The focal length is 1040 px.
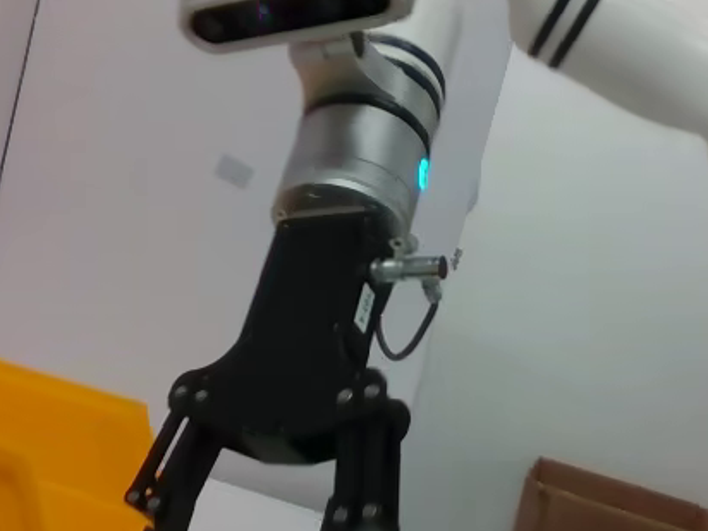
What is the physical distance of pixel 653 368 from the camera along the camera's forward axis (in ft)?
8.97

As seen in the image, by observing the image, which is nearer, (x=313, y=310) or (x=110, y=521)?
(x=313, y=310)

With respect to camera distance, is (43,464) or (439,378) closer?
(43,464)

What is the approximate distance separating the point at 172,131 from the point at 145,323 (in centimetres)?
16.6

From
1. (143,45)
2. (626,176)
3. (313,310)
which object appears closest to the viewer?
(313,310)

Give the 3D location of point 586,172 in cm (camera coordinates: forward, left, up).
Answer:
(269.5, -59.5, 23.7)

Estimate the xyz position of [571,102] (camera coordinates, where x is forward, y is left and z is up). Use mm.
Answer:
(2682, -550, 413)

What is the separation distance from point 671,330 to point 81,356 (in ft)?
6.89

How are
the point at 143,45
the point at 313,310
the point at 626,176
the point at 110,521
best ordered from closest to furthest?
the point at 313,310 → the point at 110,521 → the point at 143,45 → the point at 626,176

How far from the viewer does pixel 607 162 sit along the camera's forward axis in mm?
2688

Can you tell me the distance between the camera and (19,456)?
46.4cm

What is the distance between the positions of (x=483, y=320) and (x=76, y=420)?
2.21 meters

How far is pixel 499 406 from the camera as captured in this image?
277.0 cm

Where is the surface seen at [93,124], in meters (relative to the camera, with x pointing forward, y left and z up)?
(0.896, 0.220, 0.119)

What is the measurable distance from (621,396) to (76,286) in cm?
209.1

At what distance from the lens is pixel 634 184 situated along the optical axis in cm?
268.8

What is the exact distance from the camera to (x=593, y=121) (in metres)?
2.68

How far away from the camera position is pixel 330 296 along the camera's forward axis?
0.43 meters

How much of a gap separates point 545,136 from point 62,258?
6.435ft

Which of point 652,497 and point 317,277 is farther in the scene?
point 652,497

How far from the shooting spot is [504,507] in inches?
110.04

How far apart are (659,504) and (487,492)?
44.7 cm

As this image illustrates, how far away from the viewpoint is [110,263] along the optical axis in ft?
2.97
